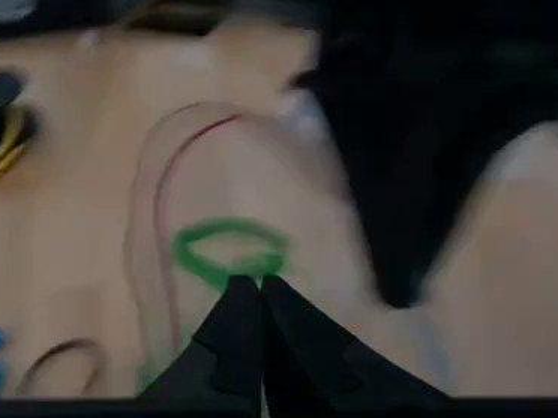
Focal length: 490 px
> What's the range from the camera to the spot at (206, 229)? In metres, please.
0.299 m
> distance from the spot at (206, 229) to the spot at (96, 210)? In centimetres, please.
7.5 cm
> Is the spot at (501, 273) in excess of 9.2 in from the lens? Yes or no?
yes
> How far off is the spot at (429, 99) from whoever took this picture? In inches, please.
5.1 in
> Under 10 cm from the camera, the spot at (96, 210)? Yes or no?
no
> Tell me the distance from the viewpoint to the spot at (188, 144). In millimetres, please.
350 mm
